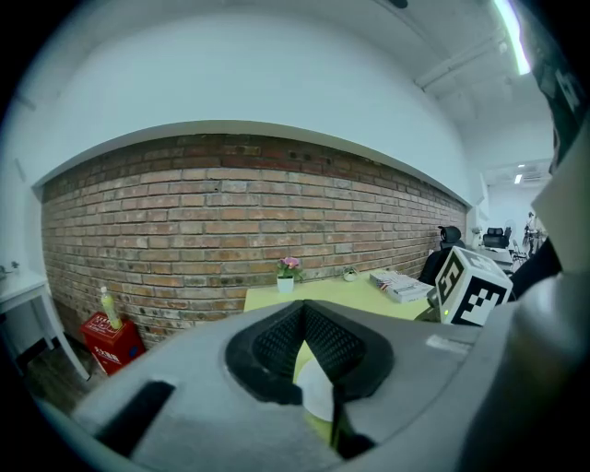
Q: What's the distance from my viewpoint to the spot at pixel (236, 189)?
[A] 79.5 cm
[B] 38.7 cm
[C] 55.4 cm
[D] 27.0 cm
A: C
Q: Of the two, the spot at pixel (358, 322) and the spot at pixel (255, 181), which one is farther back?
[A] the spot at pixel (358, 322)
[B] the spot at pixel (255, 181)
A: B
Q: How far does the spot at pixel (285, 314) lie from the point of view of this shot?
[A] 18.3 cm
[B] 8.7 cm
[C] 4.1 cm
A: B
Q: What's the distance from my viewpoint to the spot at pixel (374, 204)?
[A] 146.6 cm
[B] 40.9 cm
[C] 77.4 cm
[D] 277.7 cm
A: C
